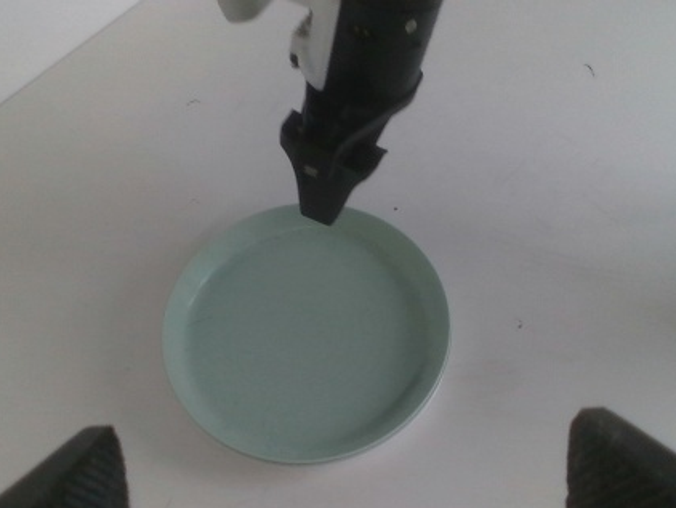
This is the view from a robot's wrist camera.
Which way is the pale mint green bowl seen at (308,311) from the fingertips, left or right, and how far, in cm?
Roughly 1.8 cm left for the pale mint green bowl seen at (308,311).
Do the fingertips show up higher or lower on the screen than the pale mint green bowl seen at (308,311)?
In the image, the fingertips appear lower than the pale mint green bowl seen at (308,311).
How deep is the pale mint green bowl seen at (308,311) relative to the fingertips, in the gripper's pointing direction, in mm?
368 mm more.
